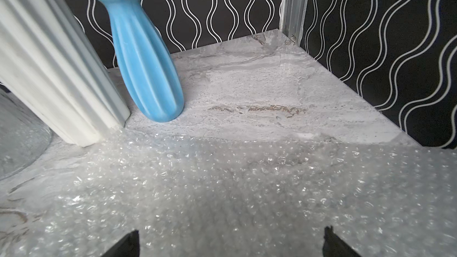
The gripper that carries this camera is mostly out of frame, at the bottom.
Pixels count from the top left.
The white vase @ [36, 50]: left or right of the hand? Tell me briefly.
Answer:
Going by the photo, left.
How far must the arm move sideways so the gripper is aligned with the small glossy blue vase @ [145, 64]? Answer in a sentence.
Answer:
It's 0.090 m to the left.
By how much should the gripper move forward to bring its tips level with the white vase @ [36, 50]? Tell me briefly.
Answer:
0.102 m from the fingertips.
